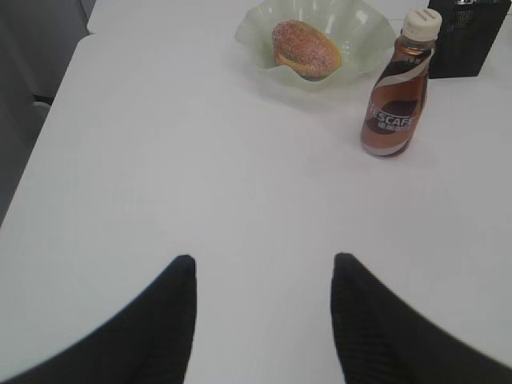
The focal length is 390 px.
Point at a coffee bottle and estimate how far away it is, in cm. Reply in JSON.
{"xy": [397, 99], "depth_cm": 40.4}
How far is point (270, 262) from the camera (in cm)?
38.7
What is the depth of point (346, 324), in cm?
10.2
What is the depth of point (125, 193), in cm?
44.7
